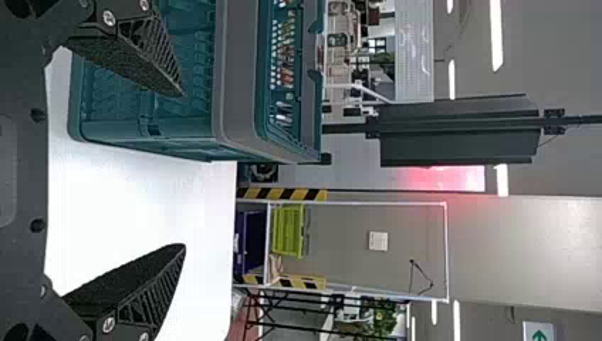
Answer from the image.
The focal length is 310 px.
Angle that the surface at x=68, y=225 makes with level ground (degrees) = 0
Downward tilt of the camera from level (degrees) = 13
